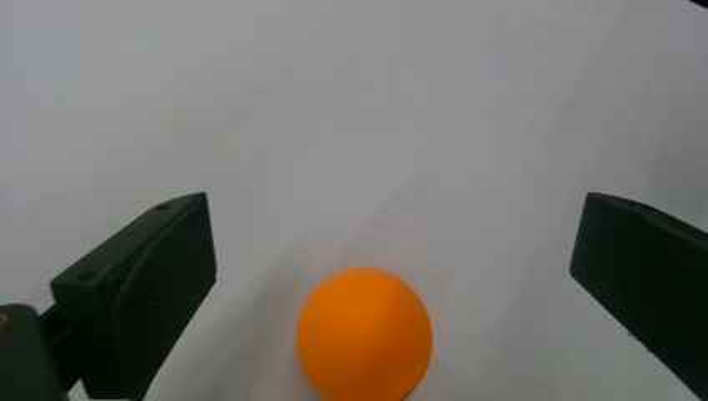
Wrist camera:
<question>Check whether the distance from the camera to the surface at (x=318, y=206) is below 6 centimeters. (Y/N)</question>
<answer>N.</answer>
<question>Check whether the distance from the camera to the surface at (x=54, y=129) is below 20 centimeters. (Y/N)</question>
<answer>Y.</answer>
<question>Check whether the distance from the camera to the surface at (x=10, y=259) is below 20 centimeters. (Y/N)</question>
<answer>Y.</answer>
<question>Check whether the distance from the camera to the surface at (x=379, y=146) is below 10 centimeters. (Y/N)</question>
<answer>N.</answer>
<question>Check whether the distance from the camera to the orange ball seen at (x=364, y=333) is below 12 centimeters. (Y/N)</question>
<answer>Y.</answer>
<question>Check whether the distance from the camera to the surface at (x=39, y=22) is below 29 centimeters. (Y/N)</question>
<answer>Y.</answer>
